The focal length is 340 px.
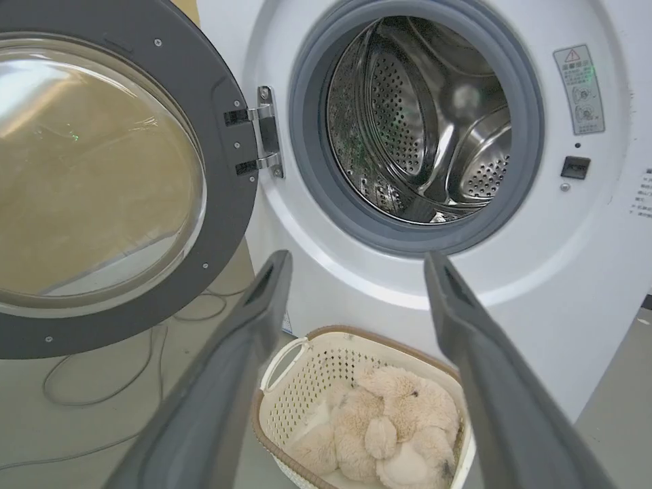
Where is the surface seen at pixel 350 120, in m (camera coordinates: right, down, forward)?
(0.058, -0.297, 0.790)

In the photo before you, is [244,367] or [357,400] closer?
[244,367]

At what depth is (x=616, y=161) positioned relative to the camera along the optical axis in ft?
0.938

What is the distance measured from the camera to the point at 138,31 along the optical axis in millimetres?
372

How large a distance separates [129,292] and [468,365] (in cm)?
47.8

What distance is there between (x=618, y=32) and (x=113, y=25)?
0.482 meters

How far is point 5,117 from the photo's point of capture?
0.329 meters

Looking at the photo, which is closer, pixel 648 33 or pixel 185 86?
pixel 648 33

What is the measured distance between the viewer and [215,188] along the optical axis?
49.0 centimetres

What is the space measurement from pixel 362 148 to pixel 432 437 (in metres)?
0.633

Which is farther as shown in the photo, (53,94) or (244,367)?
(53,94)

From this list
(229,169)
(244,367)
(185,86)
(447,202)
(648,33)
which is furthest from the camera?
(447,202)

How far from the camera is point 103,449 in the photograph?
613 mm

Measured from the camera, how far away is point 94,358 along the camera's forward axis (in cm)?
80.7

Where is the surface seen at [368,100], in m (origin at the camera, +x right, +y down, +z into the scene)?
(0.105, -0.356, 0.813)

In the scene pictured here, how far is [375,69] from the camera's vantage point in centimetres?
77.3

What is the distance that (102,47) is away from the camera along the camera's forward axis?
35.9 cm

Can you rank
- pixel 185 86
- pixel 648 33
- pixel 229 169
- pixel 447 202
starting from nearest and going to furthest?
1. pixel 648 33
2. pixel 185 86
3. pixel 229 169
4. pixel 447 202

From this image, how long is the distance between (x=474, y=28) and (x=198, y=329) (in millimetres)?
841

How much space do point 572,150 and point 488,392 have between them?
348mm

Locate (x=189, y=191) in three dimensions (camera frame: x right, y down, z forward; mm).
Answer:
(-182, -72, 459)

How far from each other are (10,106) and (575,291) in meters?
0.620

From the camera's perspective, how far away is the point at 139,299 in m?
0.480
